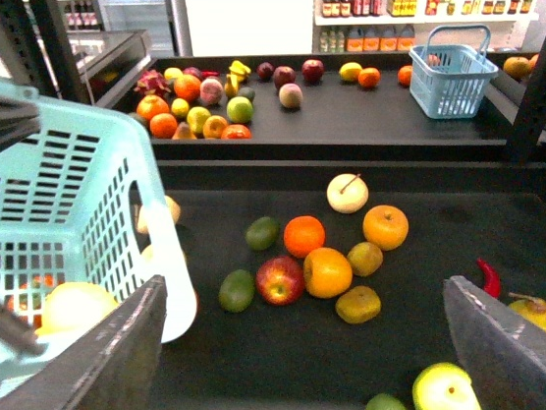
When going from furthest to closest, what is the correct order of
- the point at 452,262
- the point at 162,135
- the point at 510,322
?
1. the point at 162,135
2. the point at 452,262
3. the point at 510,322

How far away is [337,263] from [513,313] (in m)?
0.61

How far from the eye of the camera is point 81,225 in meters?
0.57

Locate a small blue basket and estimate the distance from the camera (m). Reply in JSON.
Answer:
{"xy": [444, 81], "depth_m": 1.161}

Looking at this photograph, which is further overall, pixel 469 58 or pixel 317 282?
pixel 469 58

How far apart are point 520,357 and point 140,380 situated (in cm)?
7.8

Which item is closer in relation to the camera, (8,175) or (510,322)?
(510,322)

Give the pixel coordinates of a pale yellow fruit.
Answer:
(69, 306)

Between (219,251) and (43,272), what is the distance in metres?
0.34

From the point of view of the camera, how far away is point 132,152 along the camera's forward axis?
0.45m

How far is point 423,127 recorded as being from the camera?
1213mm

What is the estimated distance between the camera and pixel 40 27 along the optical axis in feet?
2.70

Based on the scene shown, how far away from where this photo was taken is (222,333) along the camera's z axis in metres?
0.64

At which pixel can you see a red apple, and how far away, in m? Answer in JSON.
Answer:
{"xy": [281, 280], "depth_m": 0.655}

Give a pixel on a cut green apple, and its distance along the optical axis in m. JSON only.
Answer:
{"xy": [444, 398], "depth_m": 0.485}

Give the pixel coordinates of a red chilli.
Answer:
[488,276]

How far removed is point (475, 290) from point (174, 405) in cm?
55.7

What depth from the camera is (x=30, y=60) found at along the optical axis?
83.3 cm

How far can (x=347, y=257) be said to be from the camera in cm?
77.7

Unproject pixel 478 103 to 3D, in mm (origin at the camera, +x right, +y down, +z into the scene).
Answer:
(643, -316, 1214)

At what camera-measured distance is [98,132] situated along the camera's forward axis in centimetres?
46.2

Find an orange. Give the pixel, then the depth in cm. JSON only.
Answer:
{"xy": [326, 272], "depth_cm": 66.8}

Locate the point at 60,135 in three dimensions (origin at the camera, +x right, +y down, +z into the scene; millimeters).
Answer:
(-256, -84, 466)
